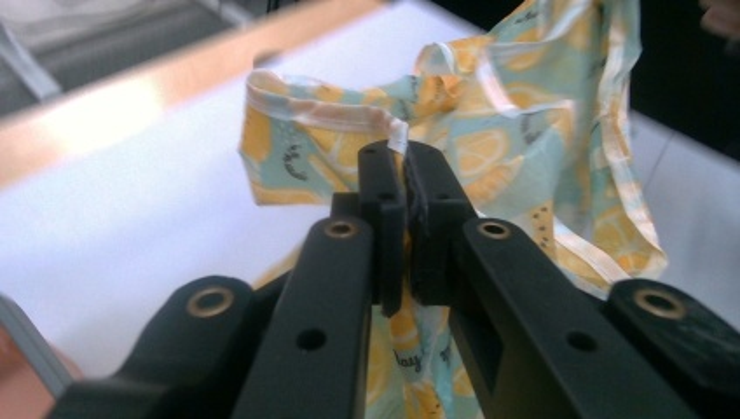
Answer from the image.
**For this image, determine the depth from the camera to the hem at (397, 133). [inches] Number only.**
4.5

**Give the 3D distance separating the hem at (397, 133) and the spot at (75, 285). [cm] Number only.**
24.6

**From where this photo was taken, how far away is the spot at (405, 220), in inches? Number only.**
3.4

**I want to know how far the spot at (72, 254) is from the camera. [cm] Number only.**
25.4

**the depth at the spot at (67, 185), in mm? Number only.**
283

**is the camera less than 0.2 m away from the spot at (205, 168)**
no

